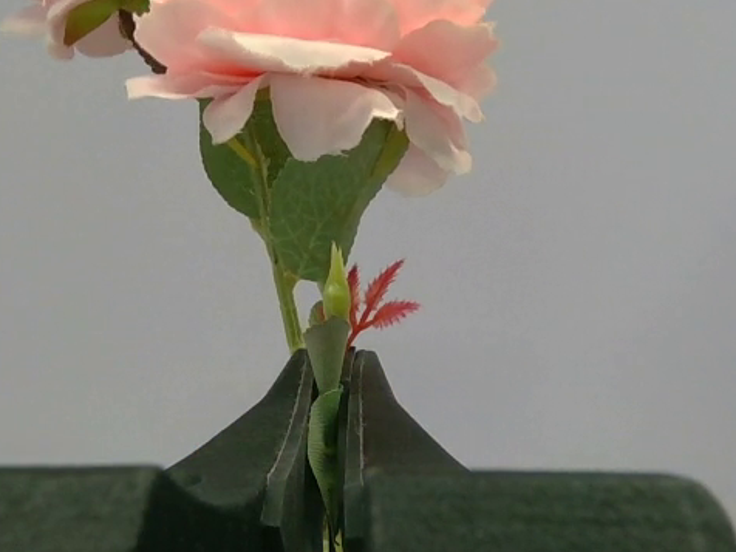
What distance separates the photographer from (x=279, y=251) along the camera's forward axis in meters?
0.12

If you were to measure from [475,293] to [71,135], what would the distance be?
286 mm

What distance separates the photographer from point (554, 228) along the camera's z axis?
45.2cm

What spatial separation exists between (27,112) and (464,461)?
384 millimetres

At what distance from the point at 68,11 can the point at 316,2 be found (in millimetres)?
64

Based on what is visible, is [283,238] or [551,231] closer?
[283,238]

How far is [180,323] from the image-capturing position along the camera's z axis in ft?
1.30

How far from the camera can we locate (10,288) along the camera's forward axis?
0.36 m

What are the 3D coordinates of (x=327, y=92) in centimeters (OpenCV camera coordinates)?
(-0.7, -2.9, 9.7)

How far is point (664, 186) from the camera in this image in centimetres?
46.6

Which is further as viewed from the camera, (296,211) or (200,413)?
(200,413)

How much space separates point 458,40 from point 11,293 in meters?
0.35

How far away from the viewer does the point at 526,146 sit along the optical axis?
0.42 metres

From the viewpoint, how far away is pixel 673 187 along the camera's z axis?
0.47m

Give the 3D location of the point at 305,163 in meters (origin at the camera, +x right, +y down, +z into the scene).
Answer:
(-0.012, -0.021, 0.113)

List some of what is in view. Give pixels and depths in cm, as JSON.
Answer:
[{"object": "pink artificial rose", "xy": [330, 19], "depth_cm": 9.5}]

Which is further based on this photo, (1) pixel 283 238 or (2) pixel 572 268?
(2) pixel 572 268

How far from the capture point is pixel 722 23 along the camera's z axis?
0.43 meters
